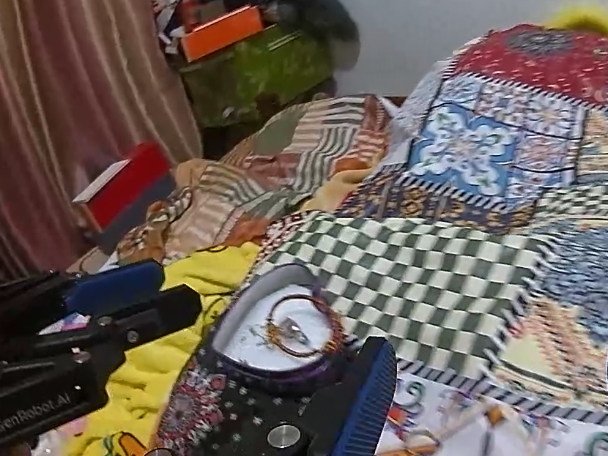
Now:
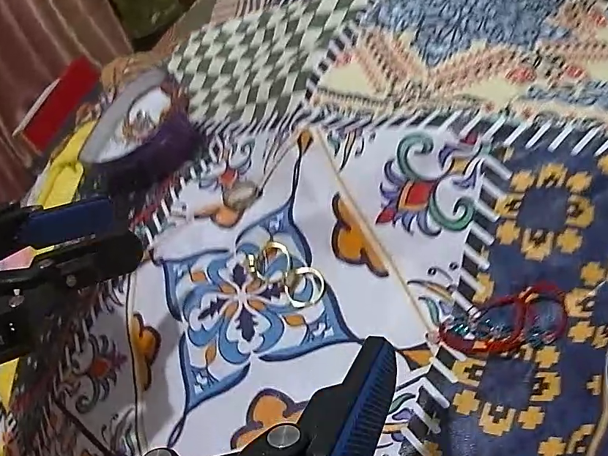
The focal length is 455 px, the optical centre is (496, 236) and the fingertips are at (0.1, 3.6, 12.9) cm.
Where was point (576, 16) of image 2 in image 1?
out of view
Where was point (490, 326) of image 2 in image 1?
out of view
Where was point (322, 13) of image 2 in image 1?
[484, 261]
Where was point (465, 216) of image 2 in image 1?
out of view
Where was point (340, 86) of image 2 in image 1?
[522, 363]
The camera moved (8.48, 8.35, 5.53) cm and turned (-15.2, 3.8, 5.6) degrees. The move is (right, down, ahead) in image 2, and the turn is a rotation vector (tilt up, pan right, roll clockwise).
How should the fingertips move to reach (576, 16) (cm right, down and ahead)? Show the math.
Same point in image 1: out of view, so can't triangulate
Depth ~ 29.4 cm
Right of the camera ~ 5.8 cm
Down from the camera ~ -15.7 cm
Offset = (right, down, depth) - fingertips = (5.8, -15.7, 29.4) - (0.1, 3.6, 12.9) = (5.7, -19.3, 16.5) cm
If I closed now, would that point be between the fingertips? no
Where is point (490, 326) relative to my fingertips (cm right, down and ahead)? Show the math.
Same point in image 1: out of view, so can't triangulate
Depth ~ 17.2 cm
Right of the camera = (x - centre x) * depth / focal length = (490 - 496) * 17.2 / 455 = -0.2 cm
Down from the camera = (y - centre y) * depth / focal length = (326 - 236) * 17.2 / 455 = 3.4 cm
Offset = (right, down, depth) - fingertips = (-0.2, 3.4, 17.2) - (0.1, 3.6, 12.9) = (-0.3, -0.2, 4.3) cm
If I closed now, would that point be between the fingertips? no
